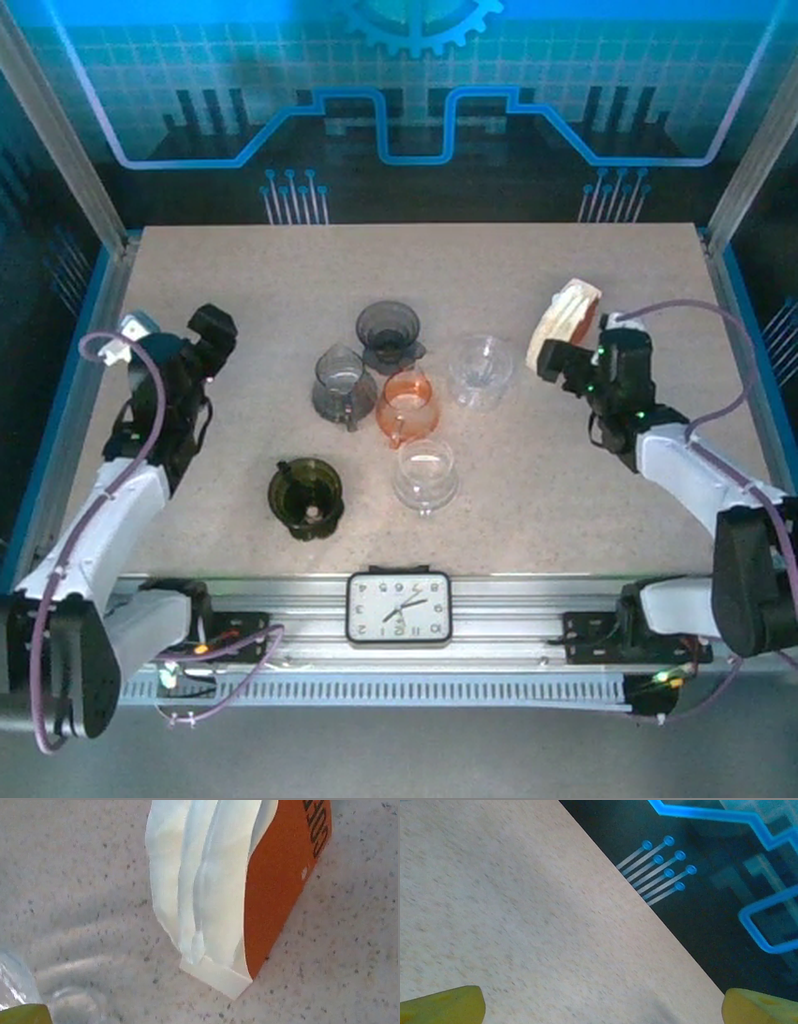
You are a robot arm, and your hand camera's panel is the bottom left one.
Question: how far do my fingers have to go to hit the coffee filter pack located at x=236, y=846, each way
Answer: right by 0.2 cm, up by 1.5 cm, forward by 8.8 cm

